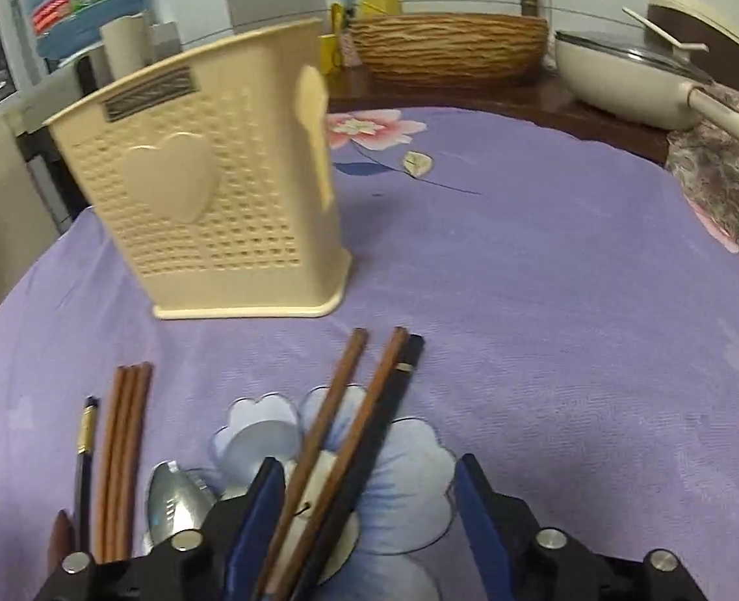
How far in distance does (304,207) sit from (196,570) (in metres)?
0.15

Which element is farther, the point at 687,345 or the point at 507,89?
the point at 507,89

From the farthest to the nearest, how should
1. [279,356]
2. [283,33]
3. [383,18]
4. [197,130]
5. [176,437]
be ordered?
[383,18]
[279,356]
[176,437]
[197,130]
[283,33]

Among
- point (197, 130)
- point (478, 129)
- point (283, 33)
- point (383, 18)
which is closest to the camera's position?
point (283, 33)

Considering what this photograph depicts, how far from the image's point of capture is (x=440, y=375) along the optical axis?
18.2cm

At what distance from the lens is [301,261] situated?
0.664ft

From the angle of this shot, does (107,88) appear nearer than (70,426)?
Yes

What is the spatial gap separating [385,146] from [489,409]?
325mm

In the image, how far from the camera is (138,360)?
0.22 metres

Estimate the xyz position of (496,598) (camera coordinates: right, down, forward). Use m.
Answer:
(0.027, 0.061, 0.063)

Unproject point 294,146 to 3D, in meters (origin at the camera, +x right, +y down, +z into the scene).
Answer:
(-0.031, -0.066, 0.160)

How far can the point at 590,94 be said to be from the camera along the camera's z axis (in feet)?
1.62

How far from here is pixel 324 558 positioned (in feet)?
0.41

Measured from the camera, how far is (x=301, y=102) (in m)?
0.15

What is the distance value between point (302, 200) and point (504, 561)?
0.532 feet

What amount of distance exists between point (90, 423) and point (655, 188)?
461 millimetres

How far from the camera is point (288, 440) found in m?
0.17

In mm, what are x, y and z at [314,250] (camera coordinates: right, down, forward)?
(-28, -26, 201)

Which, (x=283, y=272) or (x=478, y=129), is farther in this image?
(x=478, y=129)

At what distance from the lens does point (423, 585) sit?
0.11m

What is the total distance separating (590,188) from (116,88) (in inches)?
13.24

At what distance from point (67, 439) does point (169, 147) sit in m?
0.17

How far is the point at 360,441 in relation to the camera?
15.9 cm
